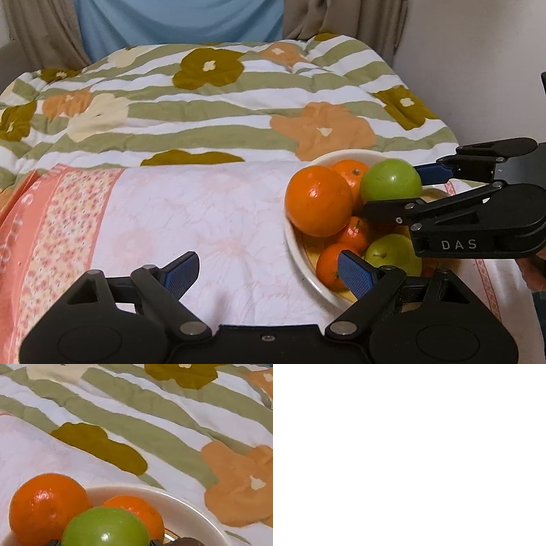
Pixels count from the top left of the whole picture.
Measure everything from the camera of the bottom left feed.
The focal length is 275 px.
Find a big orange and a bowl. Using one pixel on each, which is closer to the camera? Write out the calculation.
Big orange: pixel (49, 512), depth ≈ 18.1 cm
Bowl: pixel (196, 521), depth ≈ 21.5 cm
Depths: 18.1 < 21.5
Closer to the camera: big orange
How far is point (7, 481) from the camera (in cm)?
29.2
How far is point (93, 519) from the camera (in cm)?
12.7
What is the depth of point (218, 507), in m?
0.48
